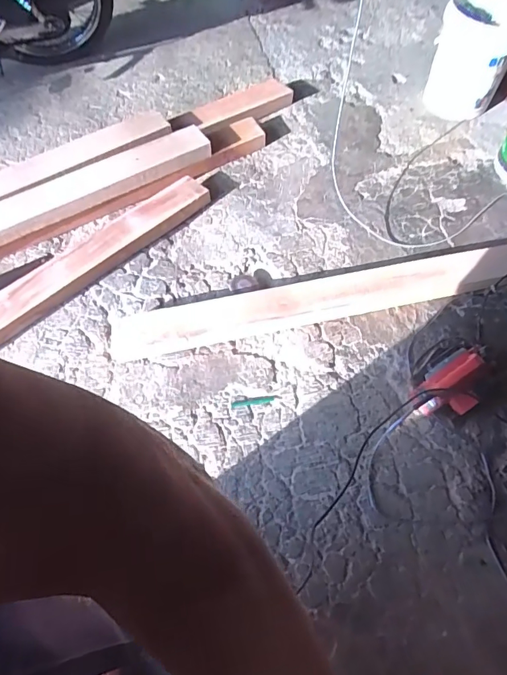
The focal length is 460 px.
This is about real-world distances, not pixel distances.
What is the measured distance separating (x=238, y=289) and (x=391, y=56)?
60.45 inches

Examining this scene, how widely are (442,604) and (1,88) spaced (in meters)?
2.32

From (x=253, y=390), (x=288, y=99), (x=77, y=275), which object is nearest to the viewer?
(x=253, y=390)

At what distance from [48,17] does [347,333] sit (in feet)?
5.47

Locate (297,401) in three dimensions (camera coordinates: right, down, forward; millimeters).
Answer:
(125, 181, 1294)

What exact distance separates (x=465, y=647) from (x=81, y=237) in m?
1.58

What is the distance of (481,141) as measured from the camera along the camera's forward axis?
1.81 m

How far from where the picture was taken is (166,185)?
1.63 meters

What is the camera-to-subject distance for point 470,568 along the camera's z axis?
1074 mm

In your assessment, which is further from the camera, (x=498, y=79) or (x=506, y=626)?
(x=498, y=79)

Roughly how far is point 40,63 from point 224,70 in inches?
32.19

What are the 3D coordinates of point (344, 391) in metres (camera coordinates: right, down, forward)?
(0.259, 0.152, 1.294)

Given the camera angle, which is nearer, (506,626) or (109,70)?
(506,626)

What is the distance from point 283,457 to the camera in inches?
47.93

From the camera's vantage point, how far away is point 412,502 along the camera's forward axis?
115.3cm

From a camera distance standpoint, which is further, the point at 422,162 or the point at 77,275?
the point at 422,162

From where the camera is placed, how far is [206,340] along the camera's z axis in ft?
4.50

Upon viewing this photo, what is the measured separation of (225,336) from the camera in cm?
137.0

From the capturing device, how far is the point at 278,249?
1.56 meters

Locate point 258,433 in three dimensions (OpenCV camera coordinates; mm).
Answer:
(15, 264, 1251)

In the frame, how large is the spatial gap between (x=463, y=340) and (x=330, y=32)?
72.49 inches

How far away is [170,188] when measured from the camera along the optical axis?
1637 millimetres

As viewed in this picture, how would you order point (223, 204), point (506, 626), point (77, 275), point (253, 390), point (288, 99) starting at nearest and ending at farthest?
point (506, 626), point (253, 390), point (77, 275), point (223, 204), point (288, 99)
